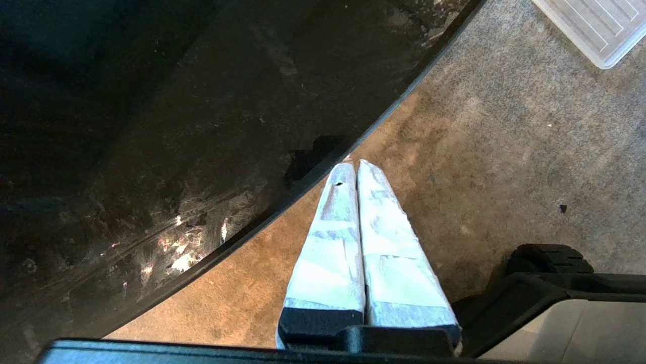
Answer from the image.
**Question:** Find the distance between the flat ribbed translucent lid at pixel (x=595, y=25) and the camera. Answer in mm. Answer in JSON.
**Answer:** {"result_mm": 531}

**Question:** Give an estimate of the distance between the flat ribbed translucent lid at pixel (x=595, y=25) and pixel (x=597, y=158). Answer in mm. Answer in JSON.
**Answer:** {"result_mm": 219}

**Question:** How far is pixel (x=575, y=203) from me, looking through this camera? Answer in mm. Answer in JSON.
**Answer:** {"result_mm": 554}

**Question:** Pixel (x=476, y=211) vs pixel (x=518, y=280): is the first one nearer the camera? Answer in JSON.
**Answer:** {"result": false}

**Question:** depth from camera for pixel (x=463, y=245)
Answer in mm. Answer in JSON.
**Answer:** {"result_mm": 563}

